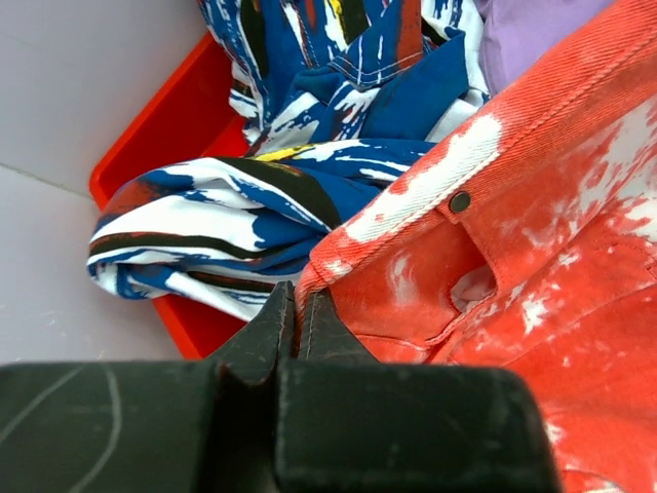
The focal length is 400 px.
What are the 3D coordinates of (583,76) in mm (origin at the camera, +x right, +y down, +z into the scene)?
(80, -53, 121)

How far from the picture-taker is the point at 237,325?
328mm

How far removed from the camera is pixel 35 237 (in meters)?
0.306

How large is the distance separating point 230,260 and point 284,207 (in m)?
0.050

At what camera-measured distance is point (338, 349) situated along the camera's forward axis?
0.086 meters

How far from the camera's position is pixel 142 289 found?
28.1 cm

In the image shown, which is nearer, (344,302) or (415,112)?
(344,302)

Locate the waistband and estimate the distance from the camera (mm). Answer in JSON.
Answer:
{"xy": [411, 205], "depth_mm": 132}

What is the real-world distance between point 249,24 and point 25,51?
0.167 metres

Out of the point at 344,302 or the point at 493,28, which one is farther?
the point at 493,28

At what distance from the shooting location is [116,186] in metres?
0.370

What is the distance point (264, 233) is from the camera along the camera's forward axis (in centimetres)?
27.2

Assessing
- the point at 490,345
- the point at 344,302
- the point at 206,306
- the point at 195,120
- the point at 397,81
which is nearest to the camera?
the point at 344,302

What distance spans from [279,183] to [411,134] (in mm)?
92

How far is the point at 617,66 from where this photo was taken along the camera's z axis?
12.0cm

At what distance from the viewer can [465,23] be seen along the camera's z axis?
0.893ft

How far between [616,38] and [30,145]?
40.4 centimetres

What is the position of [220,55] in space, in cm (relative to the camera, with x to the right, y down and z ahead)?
(-9.1, -17.6, 36.3)
